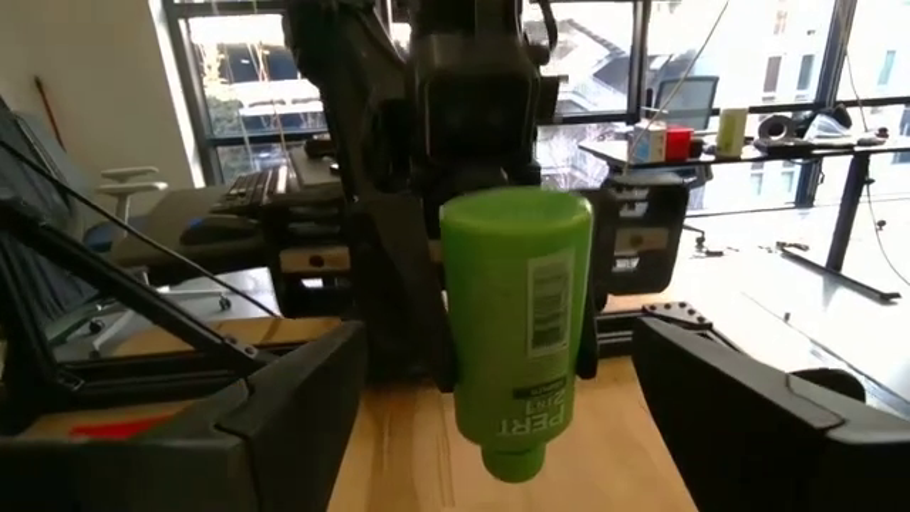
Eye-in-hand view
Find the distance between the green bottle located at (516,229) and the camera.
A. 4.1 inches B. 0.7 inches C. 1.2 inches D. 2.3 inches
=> A
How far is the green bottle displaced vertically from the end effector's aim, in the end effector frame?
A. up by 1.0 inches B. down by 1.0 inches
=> A
